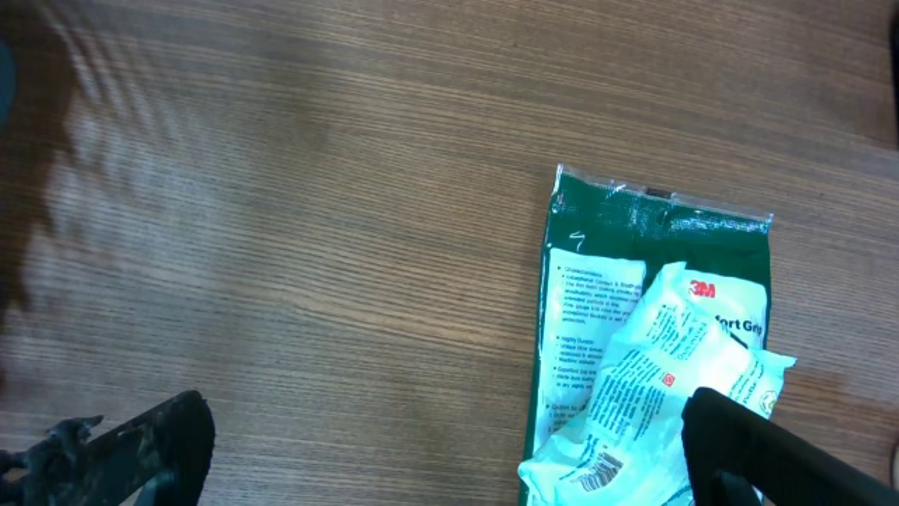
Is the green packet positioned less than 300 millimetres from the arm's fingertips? Yes.
